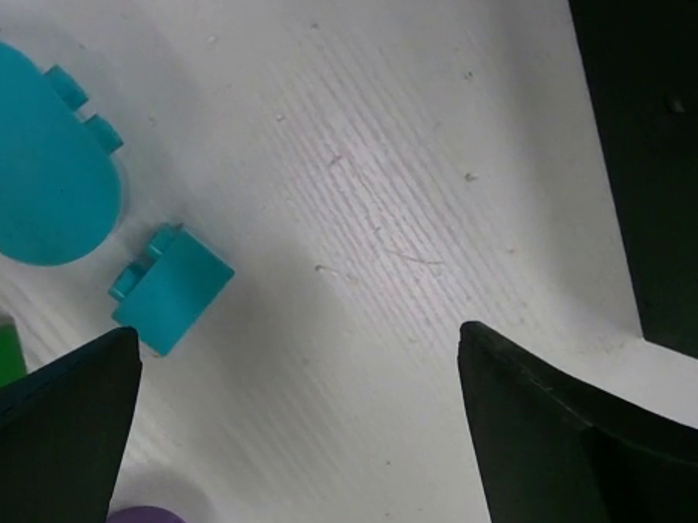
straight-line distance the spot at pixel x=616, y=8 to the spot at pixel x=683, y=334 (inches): 4.7
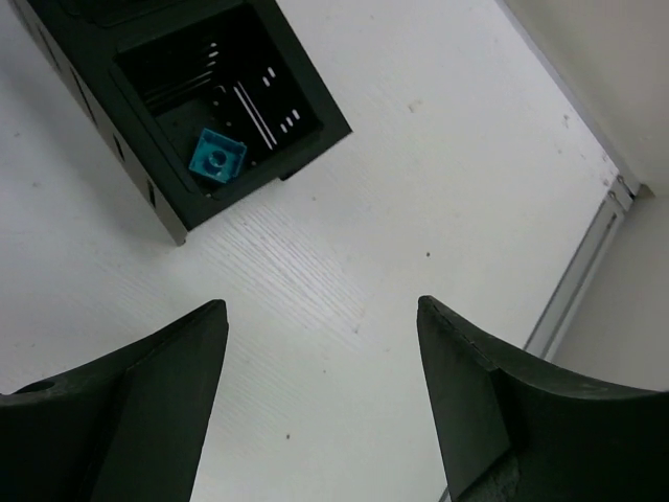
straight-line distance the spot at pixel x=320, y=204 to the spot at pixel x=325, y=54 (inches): 5.4
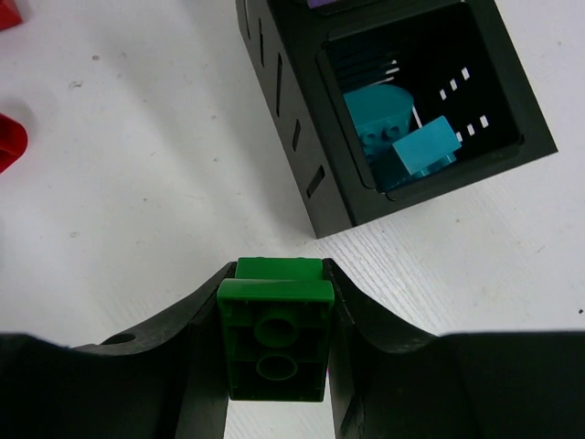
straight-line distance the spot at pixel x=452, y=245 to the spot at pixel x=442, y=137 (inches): 5.5
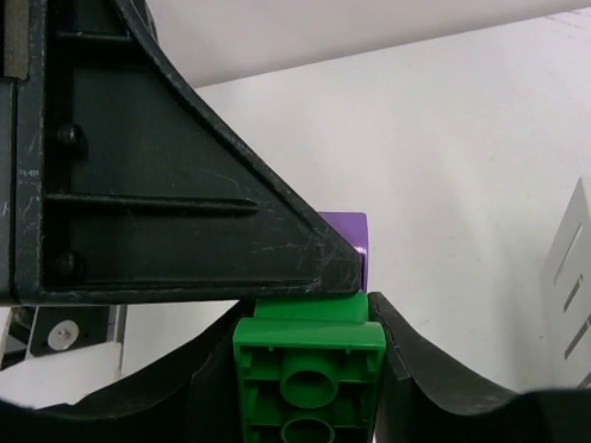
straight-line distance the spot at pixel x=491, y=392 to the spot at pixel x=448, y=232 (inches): 15.8
